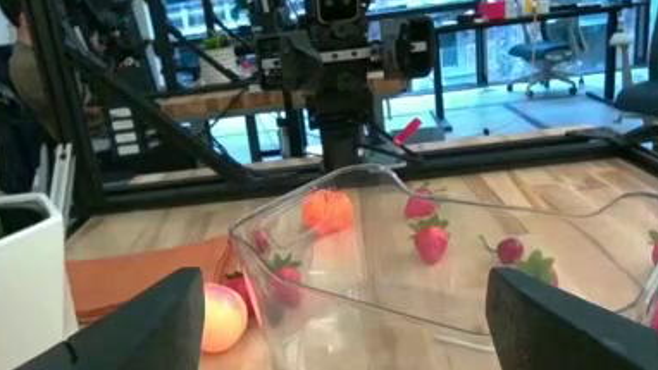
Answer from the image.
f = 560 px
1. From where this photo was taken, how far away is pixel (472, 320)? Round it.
43 centimetres.
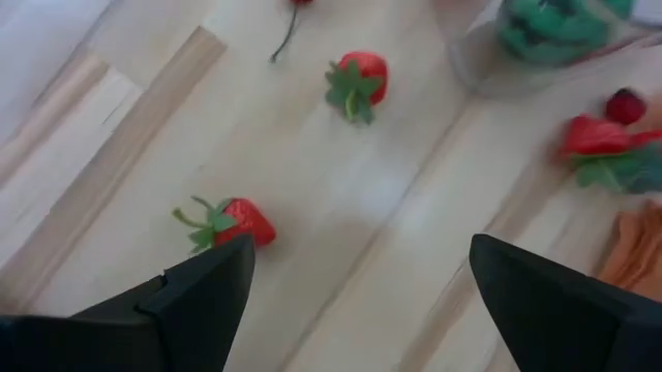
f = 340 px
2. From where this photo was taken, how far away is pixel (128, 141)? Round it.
20 centimetres.
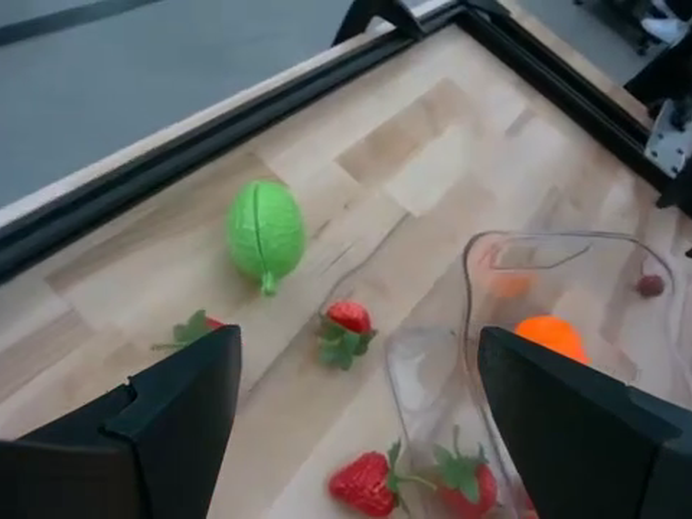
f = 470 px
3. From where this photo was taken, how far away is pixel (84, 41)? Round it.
148 centimetres.
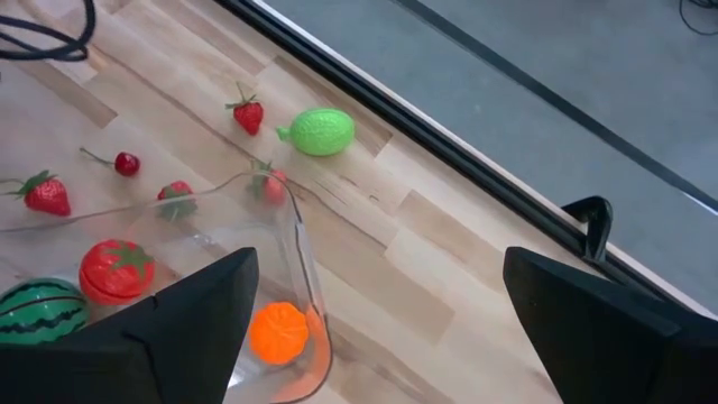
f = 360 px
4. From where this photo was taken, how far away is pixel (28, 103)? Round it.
38 centimetres.
